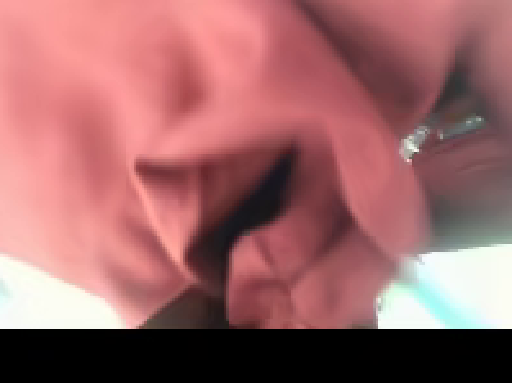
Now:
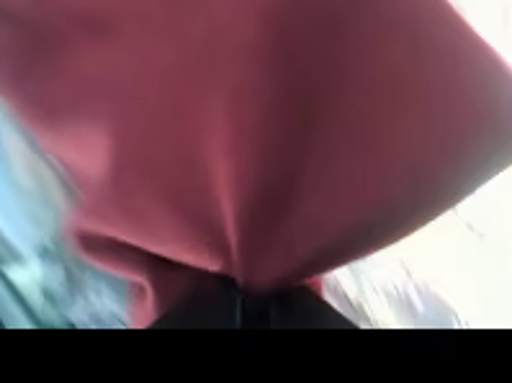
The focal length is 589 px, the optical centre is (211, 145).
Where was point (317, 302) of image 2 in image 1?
on the gripper
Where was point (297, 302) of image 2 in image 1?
on the gripper
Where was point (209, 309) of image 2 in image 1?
on the gripper
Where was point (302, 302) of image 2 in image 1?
on the gripper
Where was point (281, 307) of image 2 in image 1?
on the gripper
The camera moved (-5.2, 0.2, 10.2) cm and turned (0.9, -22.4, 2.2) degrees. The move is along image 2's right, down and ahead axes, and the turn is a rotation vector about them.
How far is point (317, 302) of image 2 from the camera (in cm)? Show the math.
Same point in image 1: it moves with the camera, so can't triangulate
Depth ≈ 12.7 cm
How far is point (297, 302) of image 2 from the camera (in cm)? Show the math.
Same point in image 1: it moves with the camera, so can't triangulate
Depth ≈ 12.7 cm
